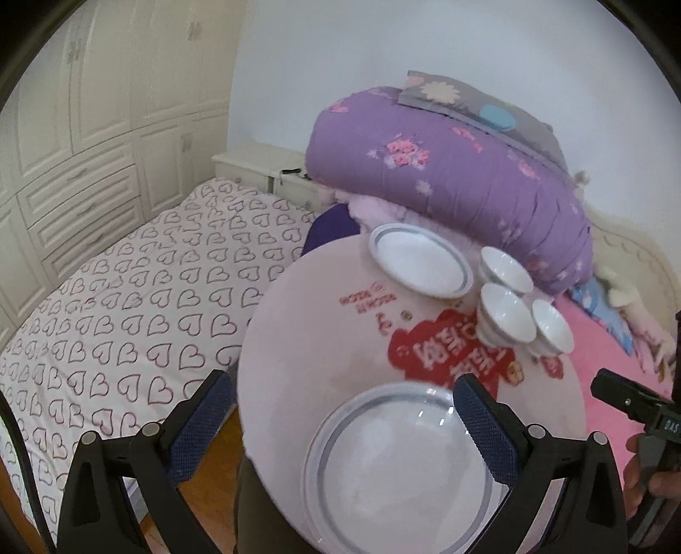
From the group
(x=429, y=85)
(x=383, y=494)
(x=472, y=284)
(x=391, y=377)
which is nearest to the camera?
(x=383, y=494)

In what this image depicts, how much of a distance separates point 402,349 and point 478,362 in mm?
133

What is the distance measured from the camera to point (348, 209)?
0.878m

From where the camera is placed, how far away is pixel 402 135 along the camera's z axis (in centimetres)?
59.6

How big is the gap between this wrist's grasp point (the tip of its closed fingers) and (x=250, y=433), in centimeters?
18.8

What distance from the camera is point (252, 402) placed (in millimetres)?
270

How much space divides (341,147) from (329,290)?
461 mm

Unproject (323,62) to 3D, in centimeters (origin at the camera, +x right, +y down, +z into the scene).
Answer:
(-9.8, -120.7, 101.6)

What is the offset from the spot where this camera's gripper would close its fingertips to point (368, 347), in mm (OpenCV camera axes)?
(35, 35, 224)

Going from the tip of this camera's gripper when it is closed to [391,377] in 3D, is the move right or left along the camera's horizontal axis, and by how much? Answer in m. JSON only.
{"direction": "right", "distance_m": 0.063}

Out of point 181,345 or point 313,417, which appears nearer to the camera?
point 313,417

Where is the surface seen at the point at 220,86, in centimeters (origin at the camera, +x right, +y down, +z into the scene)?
(-74.9, -128.2, 116.4)

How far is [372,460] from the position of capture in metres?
0.249

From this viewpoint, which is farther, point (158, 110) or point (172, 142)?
point (172, 142)

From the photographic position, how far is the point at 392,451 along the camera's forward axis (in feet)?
0.845

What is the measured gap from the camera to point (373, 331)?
0.376 metres

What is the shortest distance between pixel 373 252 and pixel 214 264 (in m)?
0.703

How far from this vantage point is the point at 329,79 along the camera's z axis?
108.3cm

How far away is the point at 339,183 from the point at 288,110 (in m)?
0.955

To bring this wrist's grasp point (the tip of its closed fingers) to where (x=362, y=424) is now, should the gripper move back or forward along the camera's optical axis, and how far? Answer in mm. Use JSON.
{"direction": "forward", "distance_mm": 136}

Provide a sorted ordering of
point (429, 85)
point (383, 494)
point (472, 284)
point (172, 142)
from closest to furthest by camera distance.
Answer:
point (383, 494) → point (472, 284) → point (429, 85) → point (172, 142)

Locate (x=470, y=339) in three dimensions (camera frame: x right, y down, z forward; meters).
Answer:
(0.210, 0.073, 0.403)

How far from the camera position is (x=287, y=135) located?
1.431m

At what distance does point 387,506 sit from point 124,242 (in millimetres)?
1307

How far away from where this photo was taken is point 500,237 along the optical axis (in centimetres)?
66.3

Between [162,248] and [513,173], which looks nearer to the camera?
[513,173]

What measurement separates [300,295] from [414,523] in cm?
33.3
